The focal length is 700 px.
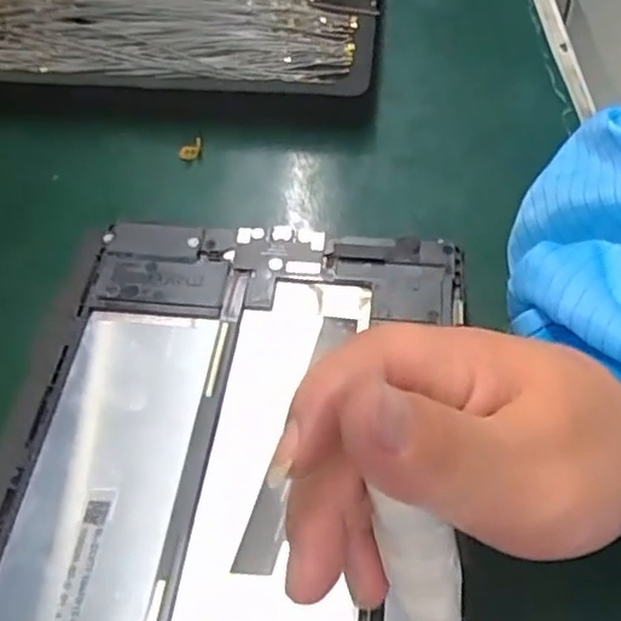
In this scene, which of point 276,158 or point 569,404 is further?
point 276,158

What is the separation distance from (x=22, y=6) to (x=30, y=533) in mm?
311

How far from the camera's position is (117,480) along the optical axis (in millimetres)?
244

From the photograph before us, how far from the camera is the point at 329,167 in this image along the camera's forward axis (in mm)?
351

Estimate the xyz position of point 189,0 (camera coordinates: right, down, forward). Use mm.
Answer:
(-70, -179, 401)

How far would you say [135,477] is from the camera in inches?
9.57

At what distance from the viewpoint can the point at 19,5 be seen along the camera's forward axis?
40.8cm

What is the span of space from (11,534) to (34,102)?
8.95 inches

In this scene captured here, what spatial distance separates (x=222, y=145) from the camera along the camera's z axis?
1.189 feet

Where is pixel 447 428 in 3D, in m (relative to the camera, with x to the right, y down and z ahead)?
(0.030, 0.026, 0.156)

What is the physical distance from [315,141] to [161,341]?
149 mm

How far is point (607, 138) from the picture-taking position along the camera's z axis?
0.233 m

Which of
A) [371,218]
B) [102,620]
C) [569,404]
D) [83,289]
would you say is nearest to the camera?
[569,404]

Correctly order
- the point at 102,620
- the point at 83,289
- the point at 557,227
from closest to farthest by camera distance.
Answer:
1. the point at 102,620
2. the point at 557,227
3. the point at 83,289

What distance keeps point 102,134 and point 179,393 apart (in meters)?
0.174

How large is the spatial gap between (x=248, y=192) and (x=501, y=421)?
0.215 m

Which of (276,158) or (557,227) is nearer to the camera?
(557,227)

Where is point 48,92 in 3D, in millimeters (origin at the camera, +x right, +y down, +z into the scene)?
(-135, -113, 364)

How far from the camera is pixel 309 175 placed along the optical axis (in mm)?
348

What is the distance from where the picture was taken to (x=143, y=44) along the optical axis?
38.3 centimetres

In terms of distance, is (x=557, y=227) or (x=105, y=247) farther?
(x=105, y=247)

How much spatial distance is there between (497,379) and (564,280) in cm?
5.3

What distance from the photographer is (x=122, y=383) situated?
26.4 centimetres
